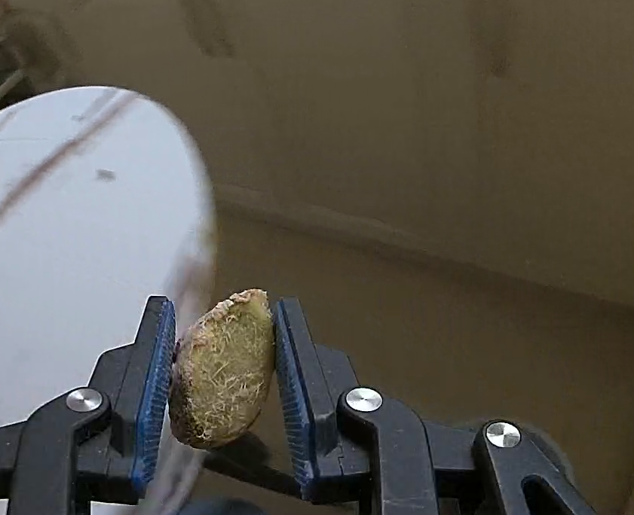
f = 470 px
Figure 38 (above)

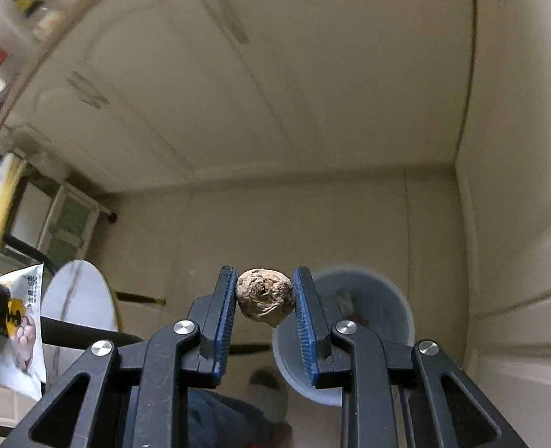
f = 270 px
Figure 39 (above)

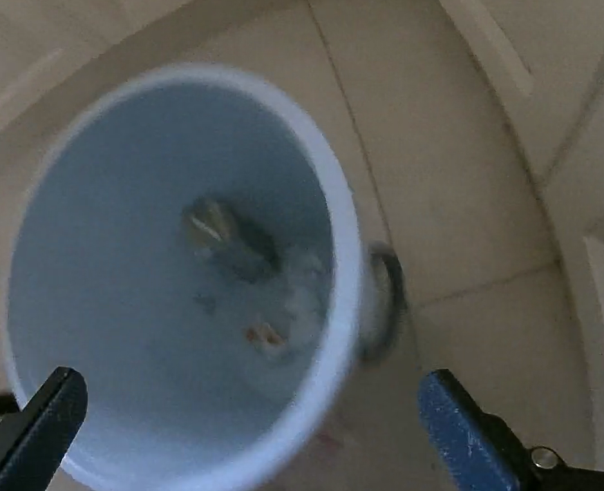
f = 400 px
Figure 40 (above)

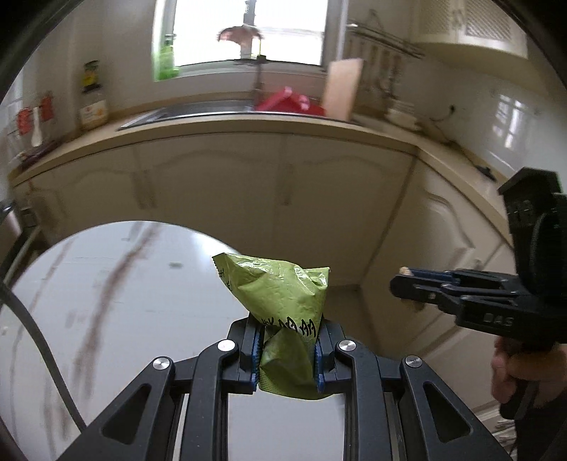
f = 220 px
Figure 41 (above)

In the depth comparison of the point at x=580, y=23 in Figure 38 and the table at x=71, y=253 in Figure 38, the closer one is the table at x=71, y=253 in Figure 38.
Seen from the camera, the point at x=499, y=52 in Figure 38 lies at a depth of 506 millimeters.
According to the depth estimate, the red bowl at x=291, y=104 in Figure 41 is 639 millimeters from the camera.
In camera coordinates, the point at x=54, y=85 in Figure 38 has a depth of 948 millimeters.
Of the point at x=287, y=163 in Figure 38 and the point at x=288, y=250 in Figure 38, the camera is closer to the point at x=287, y=163 in Figure 38.
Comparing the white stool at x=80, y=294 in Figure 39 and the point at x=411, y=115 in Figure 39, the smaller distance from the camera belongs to the white stool at x=80, y=294 in Figure 39.
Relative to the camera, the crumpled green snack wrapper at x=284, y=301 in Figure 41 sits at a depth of 96 millimeters.
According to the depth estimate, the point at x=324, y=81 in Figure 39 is 472 millimeters from the camera.
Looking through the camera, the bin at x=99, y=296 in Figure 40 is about 260 millimeters away.
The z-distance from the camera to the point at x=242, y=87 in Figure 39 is 512 millimeters.
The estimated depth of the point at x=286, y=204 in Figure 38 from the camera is 1037 millimeters.
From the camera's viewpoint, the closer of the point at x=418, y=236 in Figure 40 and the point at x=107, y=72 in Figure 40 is the point at x=418, y=236 in Figure 40.
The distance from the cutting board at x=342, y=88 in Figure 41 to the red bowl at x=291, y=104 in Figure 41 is 208 millimeters.
